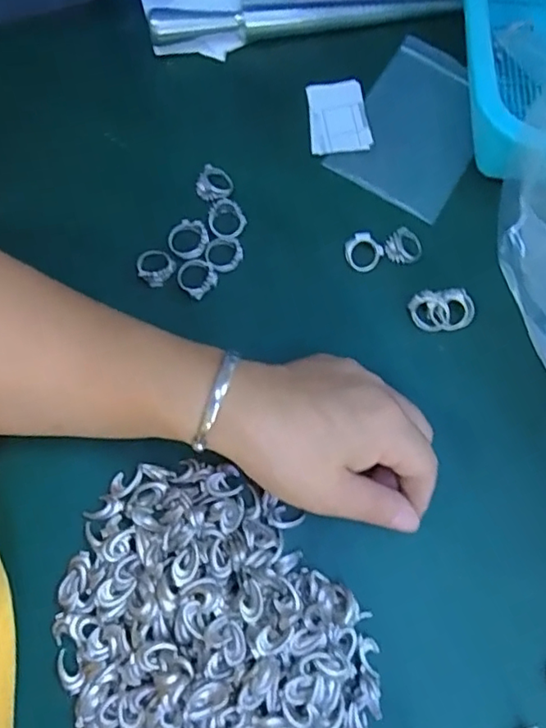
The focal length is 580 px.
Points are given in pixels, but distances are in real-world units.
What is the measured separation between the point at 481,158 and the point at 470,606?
10.23 inches

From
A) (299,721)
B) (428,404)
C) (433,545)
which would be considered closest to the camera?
(299,721)

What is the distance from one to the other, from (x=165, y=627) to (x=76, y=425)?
0.105 meters

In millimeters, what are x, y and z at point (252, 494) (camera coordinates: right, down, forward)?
(-11, 69, 307)

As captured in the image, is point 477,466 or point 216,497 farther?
point 477,466

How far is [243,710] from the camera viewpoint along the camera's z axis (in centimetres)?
25.4

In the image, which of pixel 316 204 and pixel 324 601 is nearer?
pixel 324 601

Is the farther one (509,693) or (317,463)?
(509,693)

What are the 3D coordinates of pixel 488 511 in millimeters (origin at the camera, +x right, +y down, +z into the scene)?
(122, 83, 327)

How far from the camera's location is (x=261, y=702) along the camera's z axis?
0.255m

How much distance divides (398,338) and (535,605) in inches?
6.55

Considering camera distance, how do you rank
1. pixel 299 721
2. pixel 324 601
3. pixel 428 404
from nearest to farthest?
1. pixel 299 721
2. pixel 324 601
3. pixel 428 404

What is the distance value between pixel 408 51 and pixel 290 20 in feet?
0.272

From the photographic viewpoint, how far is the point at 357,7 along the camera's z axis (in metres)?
0.386

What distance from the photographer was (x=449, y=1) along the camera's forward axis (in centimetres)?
39.9

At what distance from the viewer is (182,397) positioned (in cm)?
26.4

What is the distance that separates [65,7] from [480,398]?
387 millimetres

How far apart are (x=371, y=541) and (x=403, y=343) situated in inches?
4.78

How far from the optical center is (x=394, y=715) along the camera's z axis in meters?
0.293

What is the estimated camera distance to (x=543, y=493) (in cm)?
32.6

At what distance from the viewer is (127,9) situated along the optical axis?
39.5 cm

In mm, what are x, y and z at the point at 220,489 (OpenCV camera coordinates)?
(-27, 65, 300)

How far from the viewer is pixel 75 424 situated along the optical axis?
281mm
